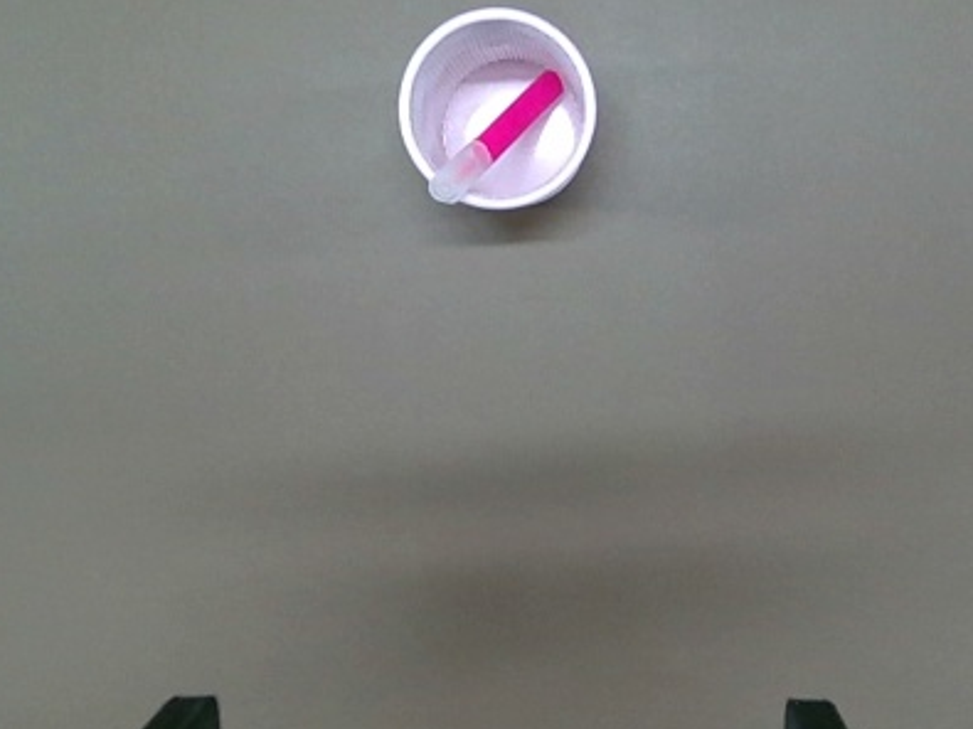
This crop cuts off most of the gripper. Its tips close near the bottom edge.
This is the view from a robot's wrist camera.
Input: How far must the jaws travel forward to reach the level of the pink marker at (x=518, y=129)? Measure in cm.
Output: 30.9 centimeters or so.
